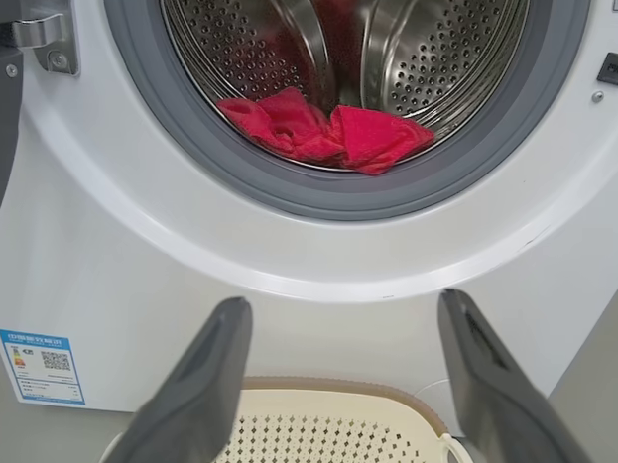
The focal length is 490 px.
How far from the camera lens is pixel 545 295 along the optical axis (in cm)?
42.0

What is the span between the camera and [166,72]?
1.109ft

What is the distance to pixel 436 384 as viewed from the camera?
494 mm

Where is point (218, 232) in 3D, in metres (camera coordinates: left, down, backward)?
(0.074, 0.001, -0.411)

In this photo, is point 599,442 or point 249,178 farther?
point 599,442

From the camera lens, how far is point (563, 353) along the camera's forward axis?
0.462 meters

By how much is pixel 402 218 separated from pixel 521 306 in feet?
0.471

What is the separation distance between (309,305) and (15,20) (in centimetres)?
29.2

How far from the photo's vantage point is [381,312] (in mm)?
436

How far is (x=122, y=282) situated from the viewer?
42.1cm

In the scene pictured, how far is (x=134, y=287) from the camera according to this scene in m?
0.423

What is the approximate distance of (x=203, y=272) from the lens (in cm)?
41.3

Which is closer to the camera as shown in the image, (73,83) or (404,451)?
(73,83)

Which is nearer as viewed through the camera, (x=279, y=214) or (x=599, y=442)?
(x=279, y=214)

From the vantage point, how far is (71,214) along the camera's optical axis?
0.382 m

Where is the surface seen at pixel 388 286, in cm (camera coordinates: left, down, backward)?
(-7.1, 5.0, -43.0)

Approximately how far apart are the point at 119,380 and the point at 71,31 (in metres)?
0.328

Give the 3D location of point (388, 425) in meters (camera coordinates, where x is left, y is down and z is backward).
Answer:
(-0.076, 0.187, -0.463)

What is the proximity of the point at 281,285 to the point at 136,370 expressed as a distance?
0.175 meters

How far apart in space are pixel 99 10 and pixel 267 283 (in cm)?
23.8

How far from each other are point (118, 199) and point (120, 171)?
23 millimetres
